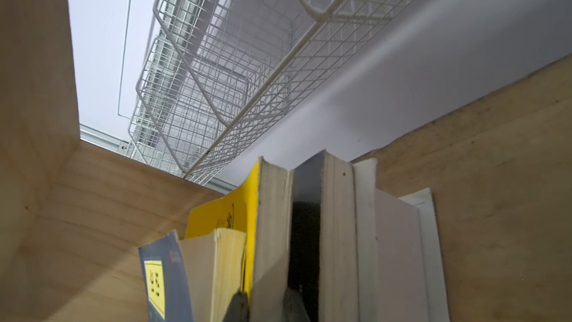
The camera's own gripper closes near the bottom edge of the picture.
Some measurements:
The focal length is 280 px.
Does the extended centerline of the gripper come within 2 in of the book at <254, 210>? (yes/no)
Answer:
Yes.
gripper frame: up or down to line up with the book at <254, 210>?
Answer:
Up.
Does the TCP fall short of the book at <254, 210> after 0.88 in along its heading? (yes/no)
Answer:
No.
